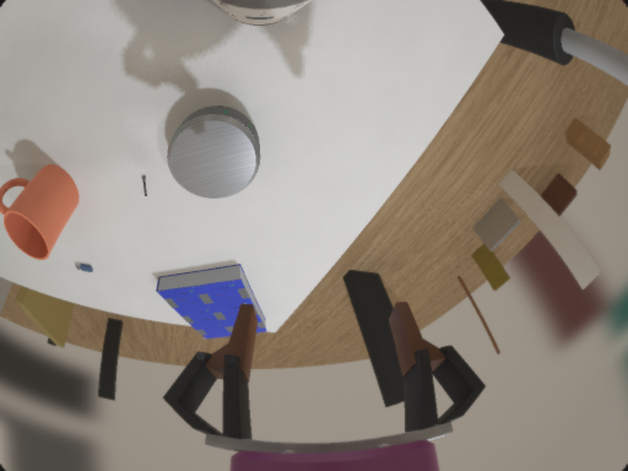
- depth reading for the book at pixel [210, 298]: 35 centimeters
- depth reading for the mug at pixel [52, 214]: 14 centimeters
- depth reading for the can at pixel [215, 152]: 18 centimeters
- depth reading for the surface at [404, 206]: 166 centimeters
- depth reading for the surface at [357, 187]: 29 centimeters
